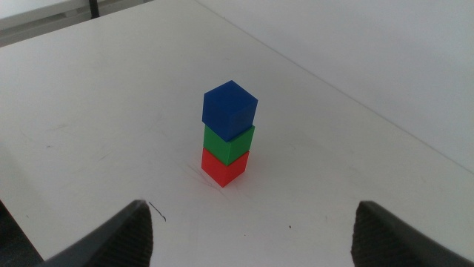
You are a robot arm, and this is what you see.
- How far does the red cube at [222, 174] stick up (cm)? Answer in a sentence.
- I'd say 4.5 cm.
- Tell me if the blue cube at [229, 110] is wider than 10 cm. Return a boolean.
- False
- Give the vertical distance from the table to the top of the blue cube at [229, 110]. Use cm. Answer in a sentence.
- Its top is 14.8 cm up.
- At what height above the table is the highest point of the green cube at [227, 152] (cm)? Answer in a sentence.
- It reaches 9.4 cm.
